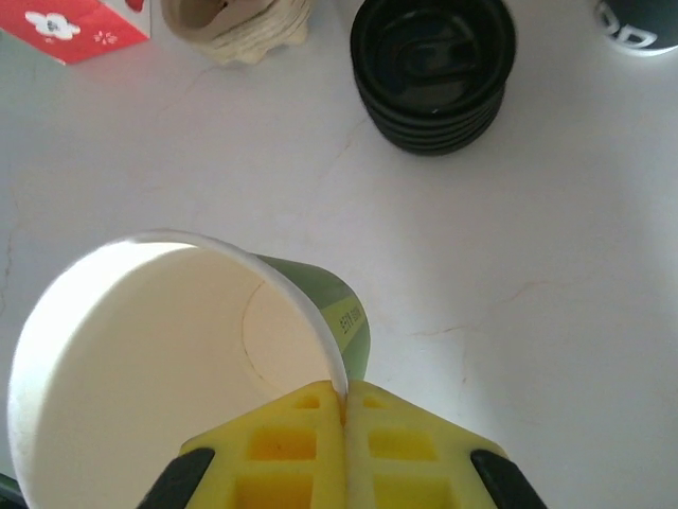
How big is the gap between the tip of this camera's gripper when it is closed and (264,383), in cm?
8.0

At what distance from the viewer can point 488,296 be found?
0.911 feet

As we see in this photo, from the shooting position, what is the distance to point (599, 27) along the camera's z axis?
27.0 cm

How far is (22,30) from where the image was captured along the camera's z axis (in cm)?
36.4

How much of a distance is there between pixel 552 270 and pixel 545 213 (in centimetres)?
3.8

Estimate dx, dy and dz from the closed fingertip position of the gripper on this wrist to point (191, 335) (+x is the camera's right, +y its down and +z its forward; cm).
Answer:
(-5.2, -0.5, 5.1)

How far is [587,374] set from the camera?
25.5 centimetres

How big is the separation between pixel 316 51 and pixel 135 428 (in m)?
0.306

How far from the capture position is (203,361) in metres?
0.150

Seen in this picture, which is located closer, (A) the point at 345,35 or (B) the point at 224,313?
(B) the point at 224,313

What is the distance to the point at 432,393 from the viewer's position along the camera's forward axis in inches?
11.16

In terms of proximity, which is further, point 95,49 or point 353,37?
point 95,49

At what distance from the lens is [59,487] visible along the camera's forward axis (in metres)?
0.104

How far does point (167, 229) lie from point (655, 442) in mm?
383

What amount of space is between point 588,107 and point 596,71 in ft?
0.080

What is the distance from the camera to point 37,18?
0.348 meters

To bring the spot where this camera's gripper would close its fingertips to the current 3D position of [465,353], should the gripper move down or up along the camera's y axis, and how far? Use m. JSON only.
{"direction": "down", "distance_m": 0.033}

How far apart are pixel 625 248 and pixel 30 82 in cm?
57.4

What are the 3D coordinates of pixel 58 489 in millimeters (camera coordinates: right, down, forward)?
(-70, 59, 104)

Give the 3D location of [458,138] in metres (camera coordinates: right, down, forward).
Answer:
(0.074, -0.071, 0.254)

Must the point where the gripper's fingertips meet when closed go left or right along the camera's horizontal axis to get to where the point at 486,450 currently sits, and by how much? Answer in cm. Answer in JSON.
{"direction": "right", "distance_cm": 2.2}

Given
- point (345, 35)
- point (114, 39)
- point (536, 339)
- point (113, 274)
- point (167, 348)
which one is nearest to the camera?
point (113, 274)

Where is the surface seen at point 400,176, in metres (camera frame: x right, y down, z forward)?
(0.047, -0.057, 0.304)

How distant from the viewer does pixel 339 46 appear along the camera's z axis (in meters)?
0.329

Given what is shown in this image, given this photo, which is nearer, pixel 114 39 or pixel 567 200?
pixel 567 200

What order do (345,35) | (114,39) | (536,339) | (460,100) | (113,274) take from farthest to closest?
(114,39), (345,35), (536,339), (460,100), (113,274)

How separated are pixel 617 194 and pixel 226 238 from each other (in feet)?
0.929
